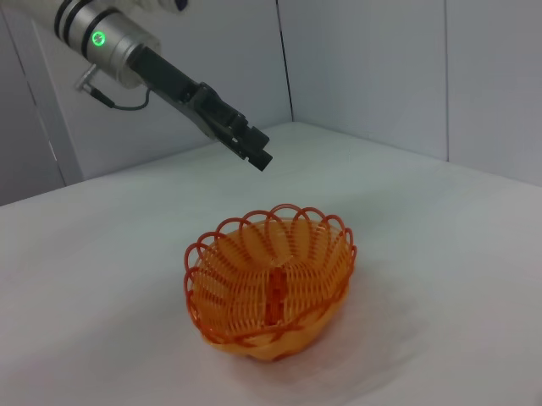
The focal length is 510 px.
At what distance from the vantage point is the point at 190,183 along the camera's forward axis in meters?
0.739

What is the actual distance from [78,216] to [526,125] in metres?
0.556

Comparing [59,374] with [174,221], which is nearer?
[59,374]

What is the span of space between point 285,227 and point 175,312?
0.119 metres

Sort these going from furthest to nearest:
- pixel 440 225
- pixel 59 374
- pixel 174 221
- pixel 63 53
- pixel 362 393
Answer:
pixel 63 53
pixel 174 221
pixel 440 225
pixel 59 374
pixel 362 393

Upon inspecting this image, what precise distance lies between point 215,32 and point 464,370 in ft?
2.265

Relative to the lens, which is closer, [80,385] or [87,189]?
[80,385]

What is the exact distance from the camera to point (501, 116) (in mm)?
562

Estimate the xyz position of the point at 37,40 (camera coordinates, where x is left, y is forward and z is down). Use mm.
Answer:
(340, 738, -234)

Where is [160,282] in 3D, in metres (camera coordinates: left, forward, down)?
(0.110, 0.489, 0.075)

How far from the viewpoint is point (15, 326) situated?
0.461 metres

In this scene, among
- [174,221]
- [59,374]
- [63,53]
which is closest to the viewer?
[59,374]

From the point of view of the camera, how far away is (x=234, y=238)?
45.1 cm

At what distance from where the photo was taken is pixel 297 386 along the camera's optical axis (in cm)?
33.4

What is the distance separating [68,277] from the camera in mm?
532

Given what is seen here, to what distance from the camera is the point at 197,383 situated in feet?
1.157

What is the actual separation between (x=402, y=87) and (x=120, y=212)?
1.343 feet

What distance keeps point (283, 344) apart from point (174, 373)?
0.289 ft

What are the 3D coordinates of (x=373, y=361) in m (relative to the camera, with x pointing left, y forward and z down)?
(-0.064, 0.344, 0.105)

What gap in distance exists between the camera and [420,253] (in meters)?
0.459

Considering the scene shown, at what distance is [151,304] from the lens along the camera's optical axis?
45.6 cm

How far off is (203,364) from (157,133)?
56.4cm

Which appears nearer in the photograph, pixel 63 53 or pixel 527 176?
pixel 527 176
